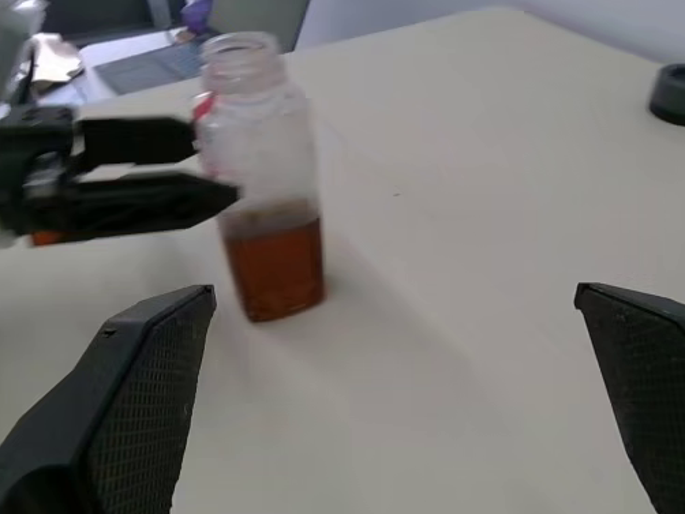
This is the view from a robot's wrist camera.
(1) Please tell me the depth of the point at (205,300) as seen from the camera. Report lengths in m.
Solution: I'd say 0.098m.
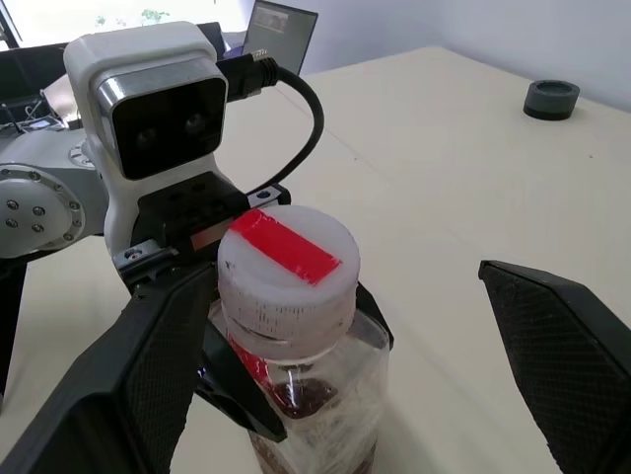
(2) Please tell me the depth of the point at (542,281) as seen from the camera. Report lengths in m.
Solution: I'd say 0.078m.
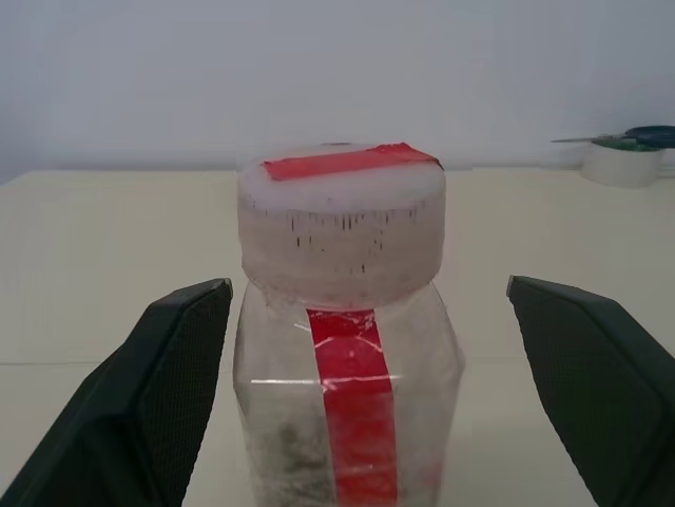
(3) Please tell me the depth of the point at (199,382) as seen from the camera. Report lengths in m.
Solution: I'd say 0.077m.
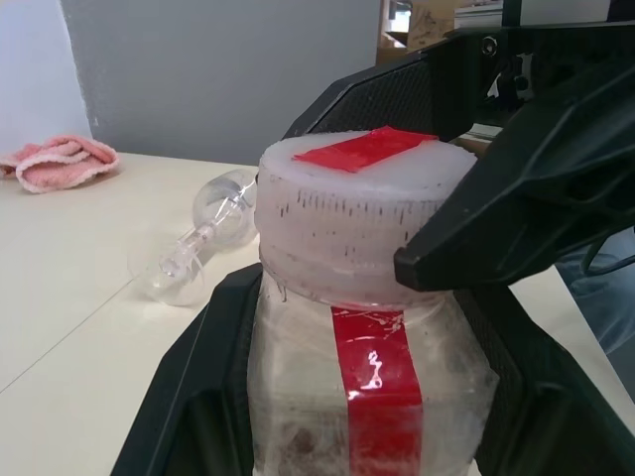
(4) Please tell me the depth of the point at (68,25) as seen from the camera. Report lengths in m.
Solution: I'd say 0.708m.
